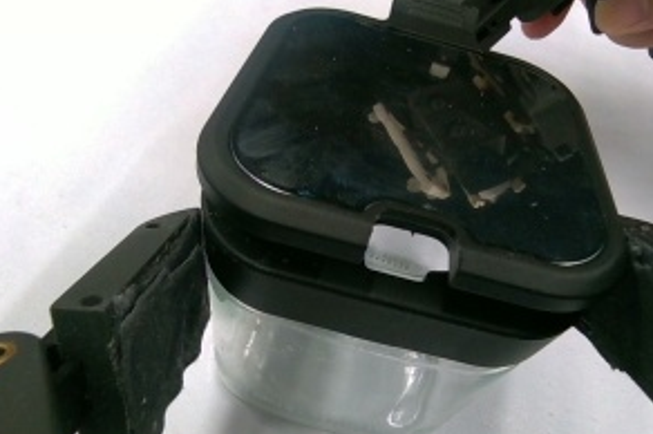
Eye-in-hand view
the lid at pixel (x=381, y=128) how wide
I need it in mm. Approx. 67 mm.
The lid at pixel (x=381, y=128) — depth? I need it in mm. Approx. 83 mm.
